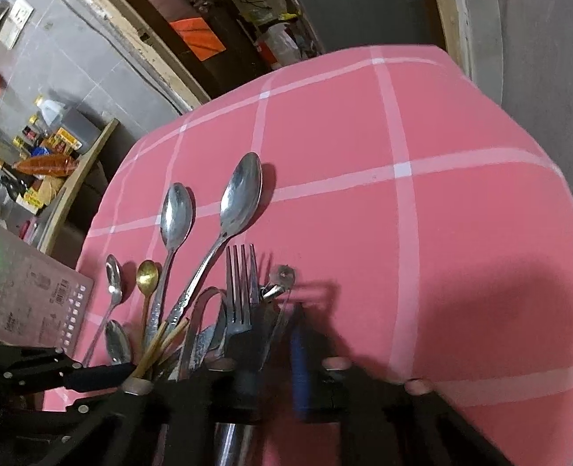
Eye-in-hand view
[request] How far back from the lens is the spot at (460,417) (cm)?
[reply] 5.1 cm
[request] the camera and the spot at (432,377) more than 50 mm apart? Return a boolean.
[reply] true
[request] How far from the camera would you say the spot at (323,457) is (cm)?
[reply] 7.9 cm
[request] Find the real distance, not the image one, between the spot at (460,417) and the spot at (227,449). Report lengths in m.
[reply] 0.093 m
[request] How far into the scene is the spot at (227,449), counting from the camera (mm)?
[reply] 88 mm
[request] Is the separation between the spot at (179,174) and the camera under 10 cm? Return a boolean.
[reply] false
